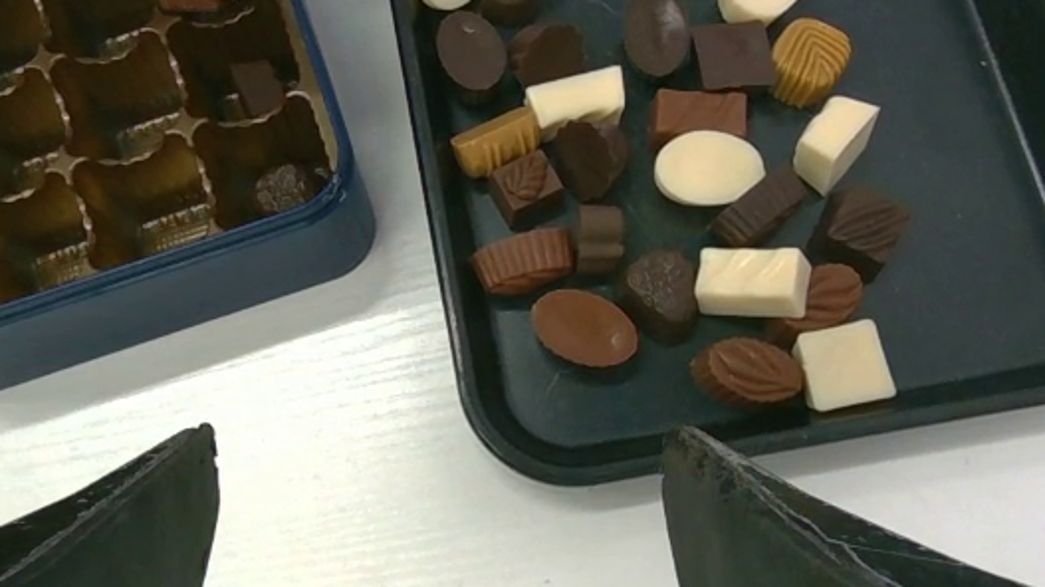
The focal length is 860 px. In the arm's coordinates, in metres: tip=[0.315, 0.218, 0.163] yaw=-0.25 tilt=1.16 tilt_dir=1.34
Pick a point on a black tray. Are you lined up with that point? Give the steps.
Black tray: pixel (1026, 300)
Spot straight below the gripper: (458, 516)
Error right in the picture ≈ 0.205 m
Error up in the picture ≈ 0.075 m
Picture right, in the arm's axes = (cos(yaw), sin(yaw)) = (cos(-0.25), sin(-0.25)) = (0.969, -0.247)
Picture up, in the arm's axes = (-sin(yaw), cos(yaw)) = (0.247, 0.969)
Move = error right · picture right + error up · picture up = 0.205 · (0.969, -0.247) + 0.075 · (0.247, 0.969) = (0.217, 0.022) m
New position = tip + move = (0.315, 0.218) + (0.217, 0.022) = (0.532, 0.240) m
Length of the move = √(0.217² + 0.022²) = 0.218 m
Lined up (within 0.02 m)? 0.218 ≥ 0.02, so no
